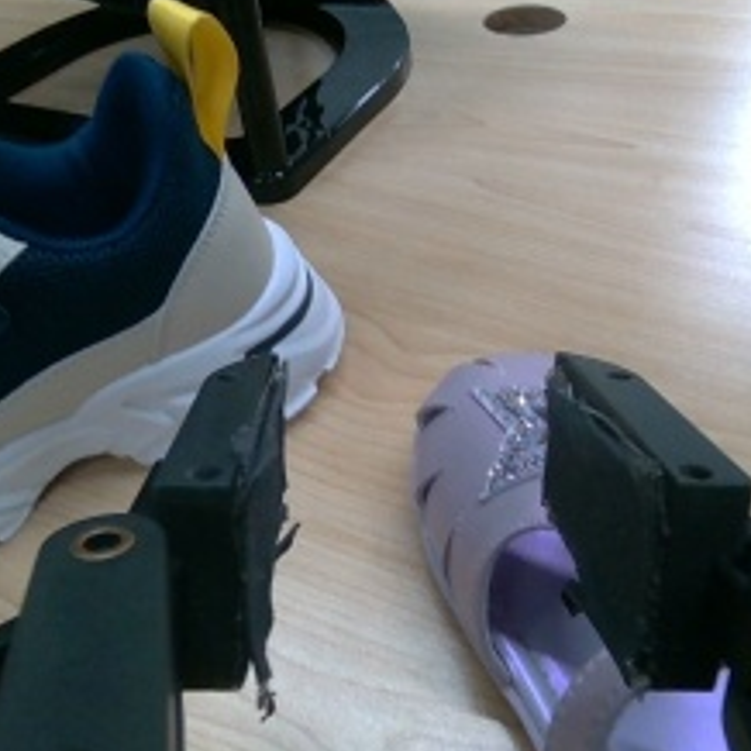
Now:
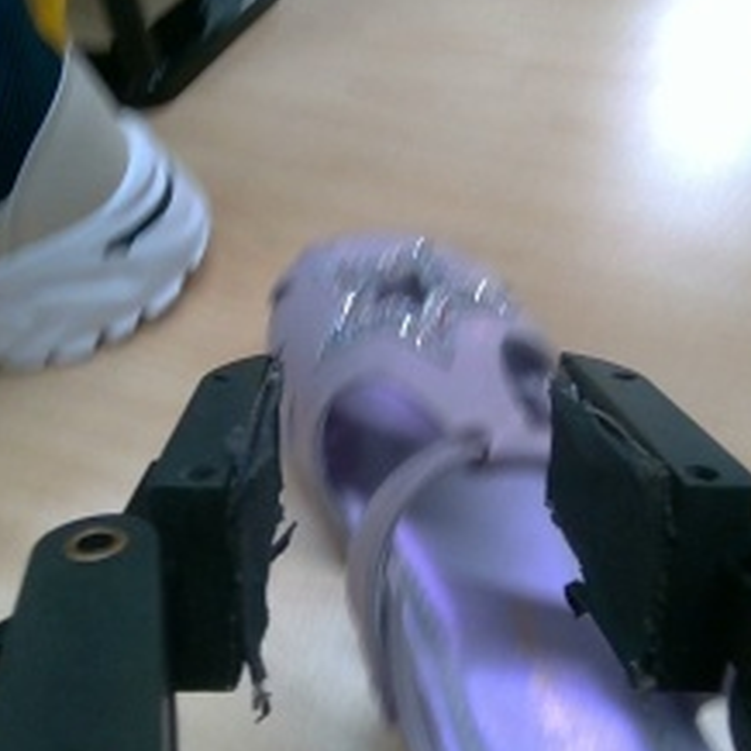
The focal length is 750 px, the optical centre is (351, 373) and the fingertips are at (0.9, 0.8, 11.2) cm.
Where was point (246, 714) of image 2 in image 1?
out of view
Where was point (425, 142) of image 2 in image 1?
[556, 242]
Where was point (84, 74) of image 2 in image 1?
[239, 183]
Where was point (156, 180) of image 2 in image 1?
[297, 287]
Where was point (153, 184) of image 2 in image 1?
[294, 291]
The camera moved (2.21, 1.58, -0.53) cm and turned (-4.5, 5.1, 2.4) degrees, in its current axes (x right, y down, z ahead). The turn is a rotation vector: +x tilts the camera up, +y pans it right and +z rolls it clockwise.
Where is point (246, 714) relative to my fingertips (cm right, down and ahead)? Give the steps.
Same point in image 1: out of view, so can't triangulate
Depth: about 16.3 cm
Right of the camera = (x - centre x) * depth / focal length = (246 - 351) * 16.3 / 750 = -2.3 cm
Down from the camera = (y - centre y) * depth / focal length = (714 - 373) * 16.3 / 750 = 7.4 cm
Offset = (right, down, depth) - fingertips = (-2.3, 7.4, 16.3) - (0.9, 0.8, 11.2) = (-3.2, 6.6, 5.1) cm
Is that point where the fingertips would close? no
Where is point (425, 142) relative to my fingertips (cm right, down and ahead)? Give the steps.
Same point in image 1: (556, 242)
Lens distortion: small
Without the rotation = (556, 242) rotated by (4.5, -5.1, -2.4) degrees = (482, 176)
Parallax in x = 482 - 425 = 57 px
Pixels from centre = 482 - 351 = 131 px
Depth = (focal length * move right - pixels from centre * move ahead) / parallax = (750 * 2.21 - 131 * (-0.53)) / 57 = (1657.5 - (-69.43)) / 57 = 1726.93 / 57 = 30.3 cm
Right of the camera = (x - centre x) * depth / focal length = (425 - 351) * 30.3 / 750 = 3.0 cm
Down from the camera = (y - centre y) * depth / focal length = (142 - 373) * 30.3 / 750 = -9.3 cm
Offset = (right, down, depth) - fingertips = (3.0, -9.3, 30.3) - (0.9, 0.8, 11.2) = (2.1, -10.1, 19.1) cm
Is that point where the fingertips would close? no
